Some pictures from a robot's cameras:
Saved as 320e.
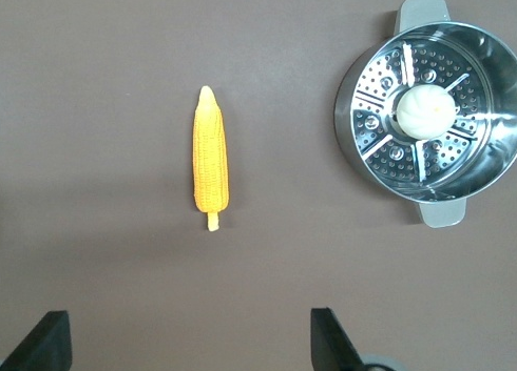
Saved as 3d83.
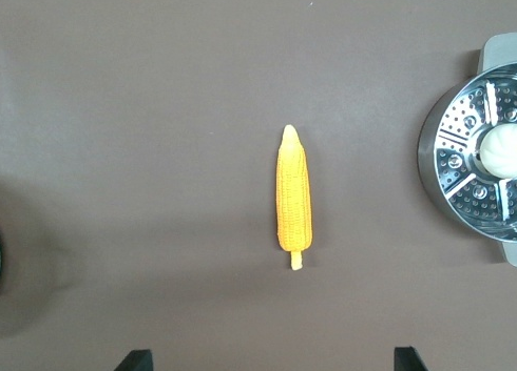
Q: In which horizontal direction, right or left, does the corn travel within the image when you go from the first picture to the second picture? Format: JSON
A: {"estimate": "right"}
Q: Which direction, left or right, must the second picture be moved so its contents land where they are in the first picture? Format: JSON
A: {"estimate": "left"}
